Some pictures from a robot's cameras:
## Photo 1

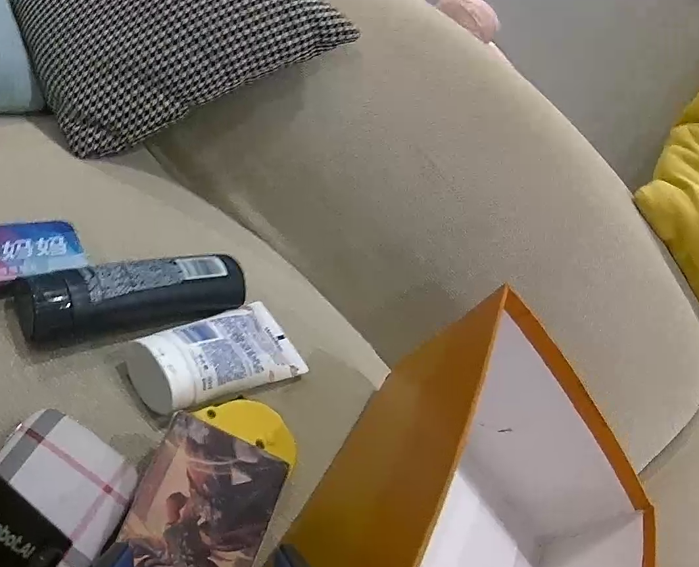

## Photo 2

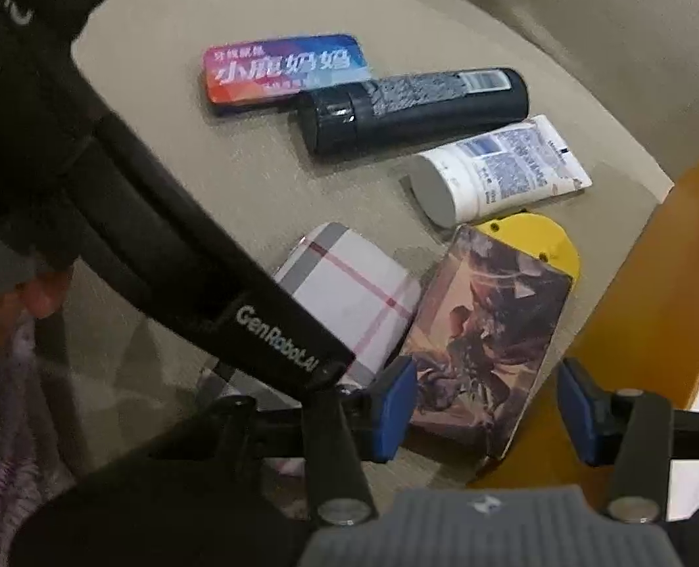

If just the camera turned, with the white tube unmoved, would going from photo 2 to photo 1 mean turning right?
yes
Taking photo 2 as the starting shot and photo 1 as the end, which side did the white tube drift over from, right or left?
right
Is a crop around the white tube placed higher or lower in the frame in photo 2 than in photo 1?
higher
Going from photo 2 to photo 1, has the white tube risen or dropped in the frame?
dropped
